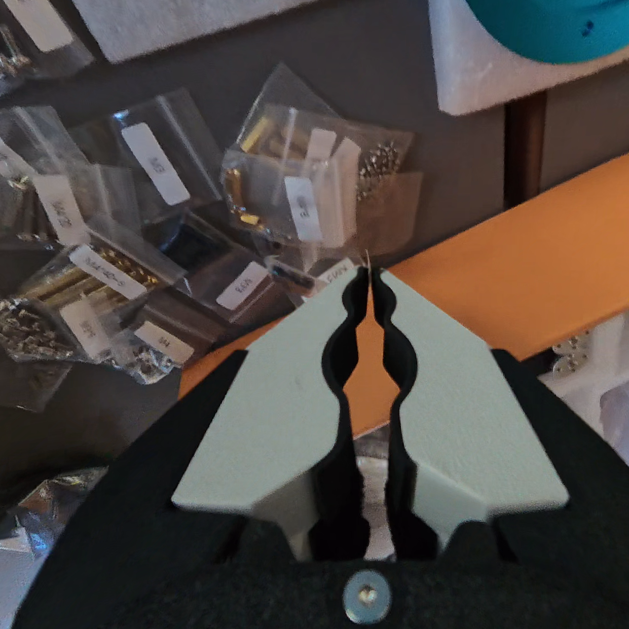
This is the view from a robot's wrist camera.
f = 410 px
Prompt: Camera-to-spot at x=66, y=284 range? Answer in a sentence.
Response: Along the camera's viewing axis, the spot at x=66, y=284 is 191 millimetres out.

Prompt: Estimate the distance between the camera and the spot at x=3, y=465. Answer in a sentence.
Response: Judging by eye, the spot at x=3, y=465 is 263 millimetres from the camera.

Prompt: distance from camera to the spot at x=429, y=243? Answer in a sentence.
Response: Measured from the camera, the spot at x=429, y=243 is 209 millimetres away.

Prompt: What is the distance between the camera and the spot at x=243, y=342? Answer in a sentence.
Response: The camera depth at the spot at x=243, y=342 is 224 millimetres.

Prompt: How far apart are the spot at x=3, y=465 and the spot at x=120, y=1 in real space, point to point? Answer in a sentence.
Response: The distance of the spot at x=3, y=465 from the spot at x=120, y=1 is about 250 millimetres.

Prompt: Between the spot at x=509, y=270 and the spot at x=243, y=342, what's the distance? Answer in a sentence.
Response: Measured in 3D, the distance from the spot at x=509, y=270 to the spot at x=243, y=342 is 138 millimetres.

